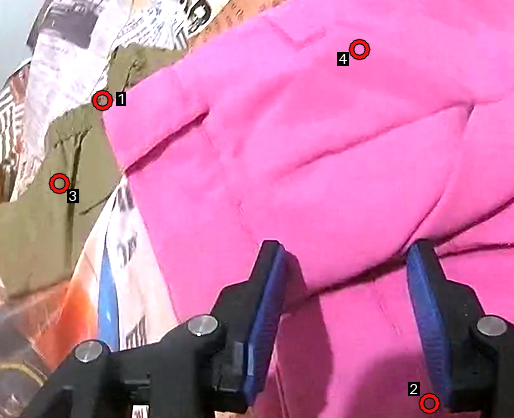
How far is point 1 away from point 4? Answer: about 40.0 cm
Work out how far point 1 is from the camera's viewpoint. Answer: about 46.1 cm
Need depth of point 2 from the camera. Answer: about 9.6 cm
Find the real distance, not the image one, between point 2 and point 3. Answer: about 41.7 cm
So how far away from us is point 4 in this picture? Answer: about 15.1 cm
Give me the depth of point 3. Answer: about 40.3 cm
